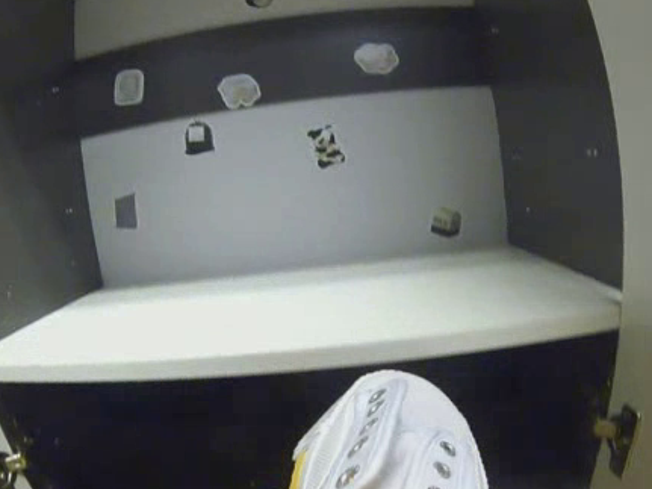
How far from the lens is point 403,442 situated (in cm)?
14.6

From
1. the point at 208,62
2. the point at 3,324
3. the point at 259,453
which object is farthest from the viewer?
the point at 208,62

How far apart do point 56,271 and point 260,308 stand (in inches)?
9.50

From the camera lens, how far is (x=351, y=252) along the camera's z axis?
0.56 m

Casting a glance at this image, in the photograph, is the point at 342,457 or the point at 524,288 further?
the point at 524,288

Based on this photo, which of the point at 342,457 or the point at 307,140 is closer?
the point at 342,457

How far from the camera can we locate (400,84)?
52.9 centimetres

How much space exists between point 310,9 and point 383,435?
0.54m

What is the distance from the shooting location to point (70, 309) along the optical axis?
17.52 inches

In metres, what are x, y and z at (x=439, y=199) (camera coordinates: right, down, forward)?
(0.133, -0.061, 0.551)

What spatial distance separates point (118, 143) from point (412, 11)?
396 mm

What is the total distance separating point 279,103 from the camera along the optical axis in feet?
1.75

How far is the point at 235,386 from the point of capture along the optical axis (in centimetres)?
56.7

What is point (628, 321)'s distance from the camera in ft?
0.87

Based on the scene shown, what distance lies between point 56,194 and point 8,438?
0.983ft

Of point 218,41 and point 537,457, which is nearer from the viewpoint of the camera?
point 537,457

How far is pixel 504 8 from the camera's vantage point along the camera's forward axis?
41.6 centimetres

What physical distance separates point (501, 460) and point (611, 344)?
0.20m

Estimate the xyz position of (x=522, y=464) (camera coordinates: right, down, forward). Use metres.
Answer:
(0.190, 0.232, 0.387)

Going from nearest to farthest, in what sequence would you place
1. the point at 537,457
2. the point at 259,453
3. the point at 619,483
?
the point at 619,483 < the point at 537,457 < the point at 259,453

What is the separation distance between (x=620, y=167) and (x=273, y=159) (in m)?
0.38

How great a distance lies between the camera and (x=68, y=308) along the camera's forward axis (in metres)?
0.45

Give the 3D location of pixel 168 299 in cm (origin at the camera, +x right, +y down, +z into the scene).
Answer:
(-15.7, 6.0, 46.0)
